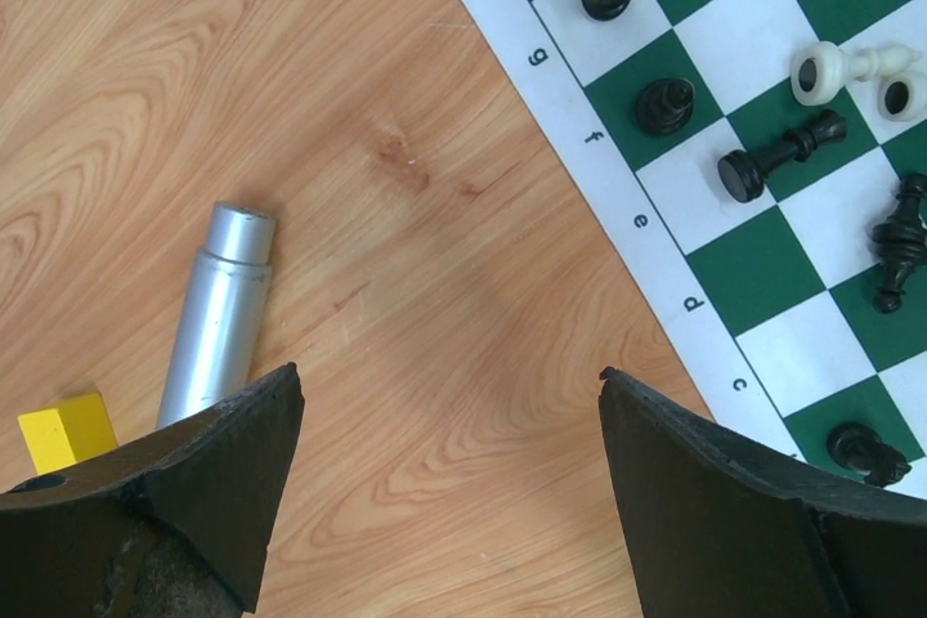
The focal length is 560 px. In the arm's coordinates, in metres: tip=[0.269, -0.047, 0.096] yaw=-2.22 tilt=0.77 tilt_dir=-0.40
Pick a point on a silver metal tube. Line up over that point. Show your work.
Silver metal tube: pixel (231, 273)
Spot straight below the gripper: (498, 326)
Offset right in the image ≈ -0.103 m
Offset up in the image ≈ 0.022 m
Image right, in the arm's axes = (cos(yaw), sin(yaw)) = (cos(-2.22), sin(-2.22)) = (-0.605, -0.797)
Image up, in the arm's axes = (-sin(yaw), cos(yaw)) = (0.797, -0.605)
Move = offset right · image right + offset up · image up = -0.103 · (-0.605, -0.797) + 0.022 · (0.797, -0.605) = (0.080, 0.069) m
Target = tip + move = (0.269, -0.047) + (0.080, 0.069) = (0.349, 0.022) m
Distance to move = √(0.080² + 0.069²) = 0.106 m
Already lined up (within 0.02 m)? 0.106 ≥ 0.02, so no
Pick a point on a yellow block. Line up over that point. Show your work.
Yellow block: pixel (68, 430)
Spot straight below the gripper: (498, 326)
Offset right in the image ≈ -0.199 m
Offset up in the image ≈ -0.056 m
Image right, in the arm's axes = (cos(yaw), sin(yaw)) = (cos(-2.22), sin(-2.22)) = (-0.605, -0.797)
Image up, in the arm's axes = (-sin(yaw), cos(yaw)) = (0.797, -0.605)
Move = offset right · image right + offset up · image up = -0.199 · (-0.605, -0.797) + (-0.056) · (0.797, -0.605) = (0.076, 0.192) m
Target = tip + move = (0.269, -0.047) + (0.076, 0.192) = (0.345, 0.145) m
Distance to move = √(0.076² + 0.192²) = 0.206 m
Already lined up (within 0.02 m)? 0.206 ≥ 0.02, so no
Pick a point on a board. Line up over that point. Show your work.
Board: pixel (757, 273)
Spot straight below the gripper: (498, 326)
Offset right in the image ≈ 0.097 m
Offset up in the image ≈ 0.026 m
Image right, in the arm's axes = (cos(yaw), sin(yaw)) = (cos(-2.22), sin(-2.22)) = (-0.605, -0.797)
Image up, in the arm's axes = (-sin(yaw), cos(yaw)) = (0.797, -0.605)
Move = offset right · image right + offset up · image up = 0.097 · (-0.605, -0.797) + 0.026 · (0.797, -0.605) = (-0.038, -0.093) m
Target = tip + move = (0.269, -0.047) + (-0.038, -0.093) = (0.231, -0.140) m
Distance to move = √((-0.038)² + (-0.093)²) = 0.100 m
Already lined up (within 0.02 m)? 0.100 ≥ 0.02, so no
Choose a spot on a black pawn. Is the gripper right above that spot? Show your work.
Black pawn: pixel (898, 234)
Spot straight below the gripper: (498, 326)
Offset right in the image ≈ 0.136 m
Offset up in the image ≈ 0.041 m
Image right, in the arm's axes = (cos(yaw), sin(yaw)) = (cos(-2.22), sin(-2.22)) = (-0.605, -0.797)
Image up, in the arm's axes = (-sin(yaw), cos(yaw)) = (0.797, -0.605)
Move = offset right · image right + offset up · image up = 0.136 · (-0.605, -0.797) + 0.041 · (0.797, -0.605) = (-0.050, -0.133) m
Target = tip + move = (0.269, -0.047) + (-0.050, -0.133) = (0.219, -0.180) m
Distance to move = √((-0.050)² + (-0.133)²) = 0.142 m
Lined up (within 0.02 m)? 0.142 ≥ 0.02, so no
